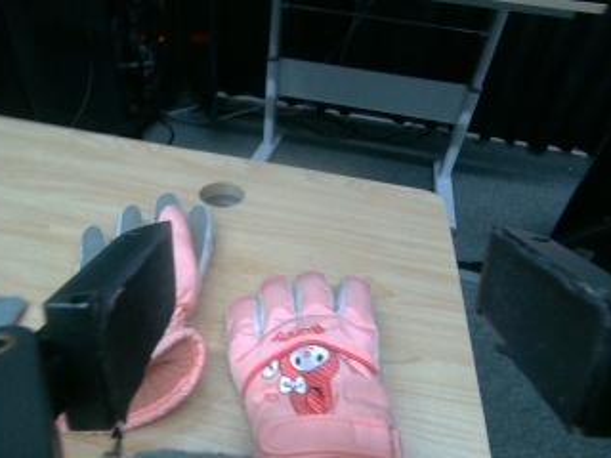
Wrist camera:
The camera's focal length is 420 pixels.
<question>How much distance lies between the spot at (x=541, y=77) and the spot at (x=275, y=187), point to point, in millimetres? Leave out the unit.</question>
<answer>1874</answer>
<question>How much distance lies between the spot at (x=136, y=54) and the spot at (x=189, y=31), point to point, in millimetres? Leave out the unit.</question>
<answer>297</answer>
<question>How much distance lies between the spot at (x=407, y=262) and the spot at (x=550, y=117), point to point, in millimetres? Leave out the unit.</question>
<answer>1972</answer>
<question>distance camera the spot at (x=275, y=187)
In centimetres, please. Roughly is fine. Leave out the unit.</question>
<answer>48</answer>
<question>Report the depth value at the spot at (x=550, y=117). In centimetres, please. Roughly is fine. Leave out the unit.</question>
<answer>198</answer>
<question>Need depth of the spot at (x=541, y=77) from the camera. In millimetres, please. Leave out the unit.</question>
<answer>1878</answer>
